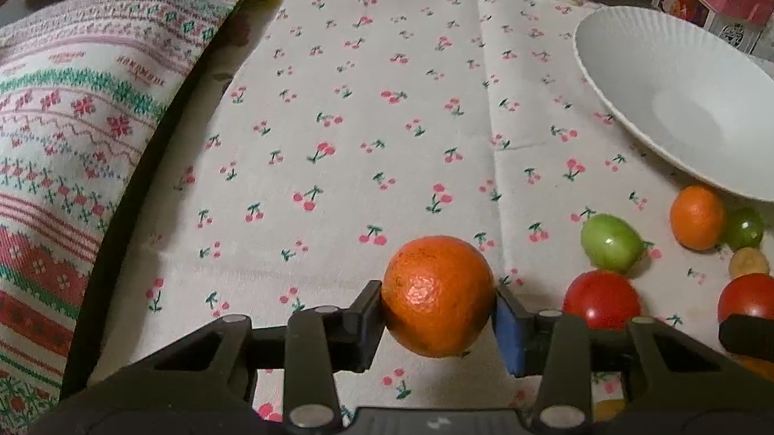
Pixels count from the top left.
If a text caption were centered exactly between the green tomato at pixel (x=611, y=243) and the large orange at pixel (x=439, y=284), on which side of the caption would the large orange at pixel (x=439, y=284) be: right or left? Left
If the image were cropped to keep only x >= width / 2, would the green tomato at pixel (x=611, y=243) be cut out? No
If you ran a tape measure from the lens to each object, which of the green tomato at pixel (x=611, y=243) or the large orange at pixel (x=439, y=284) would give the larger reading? The green tomato
